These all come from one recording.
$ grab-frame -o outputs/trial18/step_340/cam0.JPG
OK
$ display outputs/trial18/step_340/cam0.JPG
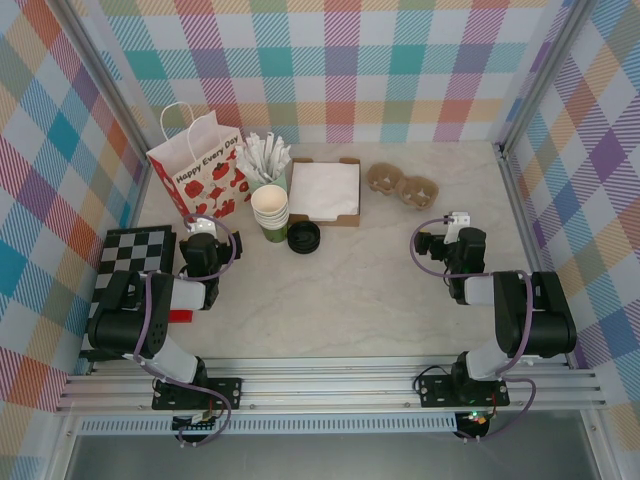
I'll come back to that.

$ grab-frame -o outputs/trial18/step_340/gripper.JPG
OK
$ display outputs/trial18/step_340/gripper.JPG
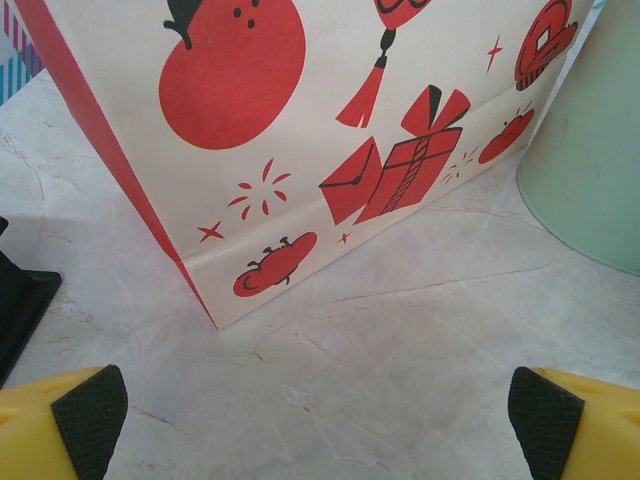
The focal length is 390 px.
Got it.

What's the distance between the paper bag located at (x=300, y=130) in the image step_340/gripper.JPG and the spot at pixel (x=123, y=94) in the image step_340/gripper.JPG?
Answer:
5.0 cm
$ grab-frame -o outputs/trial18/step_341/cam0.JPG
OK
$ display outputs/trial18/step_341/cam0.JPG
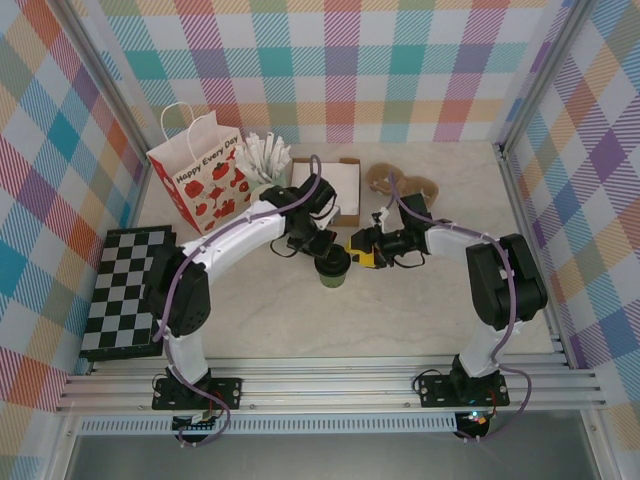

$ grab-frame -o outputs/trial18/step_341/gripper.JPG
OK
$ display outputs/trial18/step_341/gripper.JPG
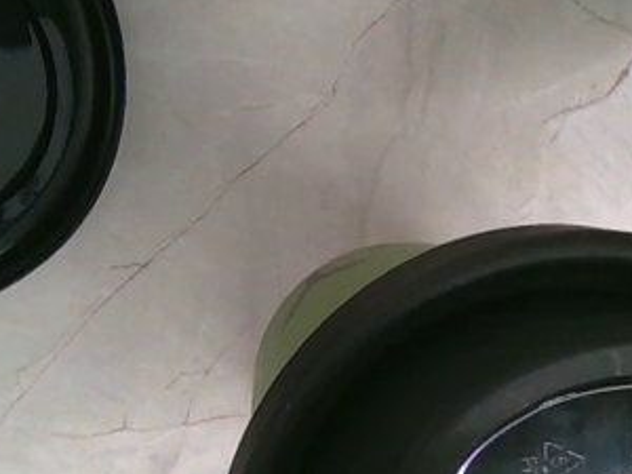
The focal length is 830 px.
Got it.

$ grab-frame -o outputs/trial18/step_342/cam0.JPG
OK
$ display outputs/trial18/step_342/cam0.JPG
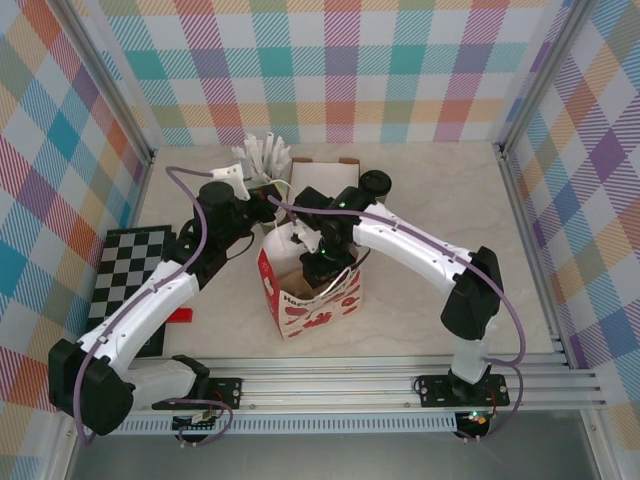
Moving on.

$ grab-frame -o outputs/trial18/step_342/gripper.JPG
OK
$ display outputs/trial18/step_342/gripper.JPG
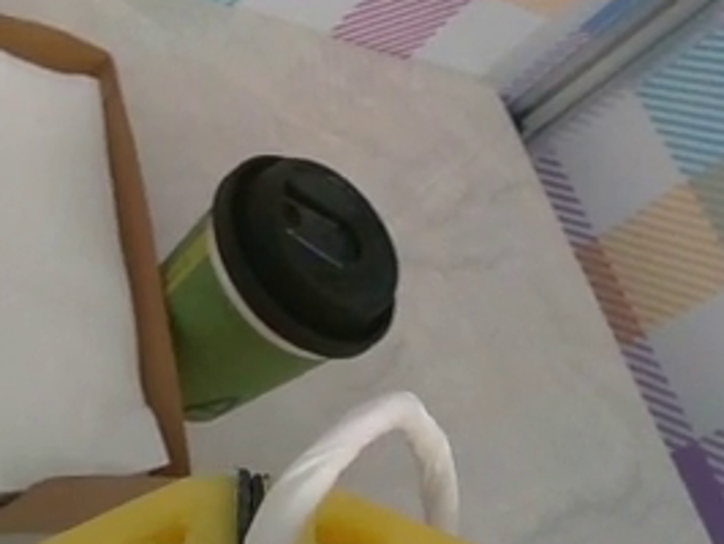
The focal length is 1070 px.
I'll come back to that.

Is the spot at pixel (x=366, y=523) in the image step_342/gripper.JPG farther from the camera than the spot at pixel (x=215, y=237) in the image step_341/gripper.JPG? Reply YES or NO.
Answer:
NO
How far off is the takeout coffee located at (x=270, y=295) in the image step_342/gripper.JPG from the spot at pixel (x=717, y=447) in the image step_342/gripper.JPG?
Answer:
53.9 cm
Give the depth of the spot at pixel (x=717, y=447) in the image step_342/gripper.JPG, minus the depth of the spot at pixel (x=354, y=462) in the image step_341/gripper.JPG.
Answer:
74.9 cm
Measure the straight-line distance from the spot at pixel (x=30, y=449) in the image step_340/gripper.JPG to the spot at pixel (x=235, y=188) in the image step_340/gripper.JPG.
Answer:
7.4 cm
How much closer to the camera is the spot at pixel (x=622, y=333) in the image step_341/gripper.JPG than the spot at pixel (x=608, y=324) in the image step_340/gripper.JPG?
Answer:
8.0 cm
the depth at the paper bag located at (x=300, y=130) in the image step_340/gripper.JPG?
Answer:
11.4 cm
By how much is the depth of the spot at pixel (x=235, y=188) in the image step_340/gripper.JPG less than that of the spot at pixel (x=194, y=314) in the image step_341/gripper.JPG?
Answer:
8.4 cm
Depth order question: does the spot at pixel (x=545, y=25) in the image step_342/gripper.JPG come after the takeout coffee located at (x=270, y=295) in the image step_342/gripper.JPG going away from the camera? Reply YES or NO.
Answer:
YES
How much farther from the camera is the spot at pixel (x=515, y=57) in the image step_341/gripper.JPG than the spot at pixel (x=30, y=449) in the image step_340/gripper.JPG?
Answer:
13.8 cm
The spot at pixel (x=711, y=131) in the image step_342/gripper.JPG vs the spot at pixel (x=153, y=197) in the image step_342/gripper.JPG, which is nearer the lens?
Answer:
the spot at pixel (x=153, y=197) in the image step_342/gripper.JPG
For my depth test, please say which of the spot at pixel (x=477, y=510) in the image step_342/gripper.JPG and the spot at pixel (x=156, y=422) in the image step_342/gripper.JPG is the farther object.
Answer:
the spot at pixel (x=477, y=510) in the image step_342/gripper.JPG
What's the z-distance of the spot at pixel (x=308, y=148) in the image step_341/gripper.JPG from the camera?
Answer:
19.7 cm
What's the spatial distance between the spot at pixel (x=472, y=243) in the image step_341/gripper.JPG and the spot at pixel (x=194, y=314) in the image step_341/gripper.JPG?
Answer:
11.3 cm
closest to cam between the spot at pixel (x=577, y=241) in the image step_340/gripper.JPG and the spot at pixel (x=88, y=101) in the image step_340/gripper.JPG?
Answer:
the spot at pixel (x=88, y=101) in the image step_340/gripper.JPG
